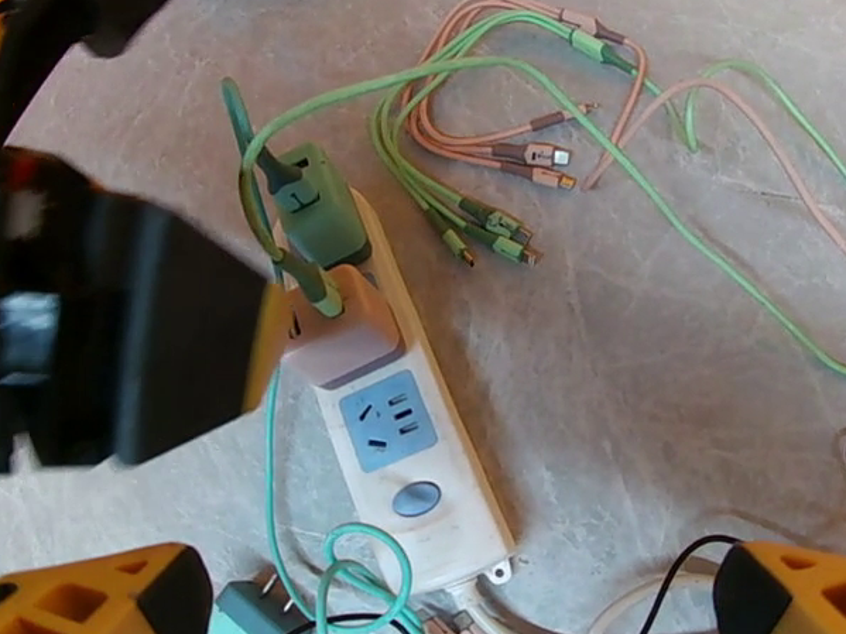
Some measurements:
Q1. If the gripper was sweeping rightward in the camera view to line up with the plug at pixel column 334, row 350 and stopped now, which describes its error, overshot or stopped short?
A1. overshot

Q2. If a horizontal line sweeps up the photo from its bottom edge, which would it touch first, the plug or the socket strip?
A2. the socket strip

Q3. If this photo were flipped horizontally, would the plug appear on the right or left side of the gripper?
A3. right

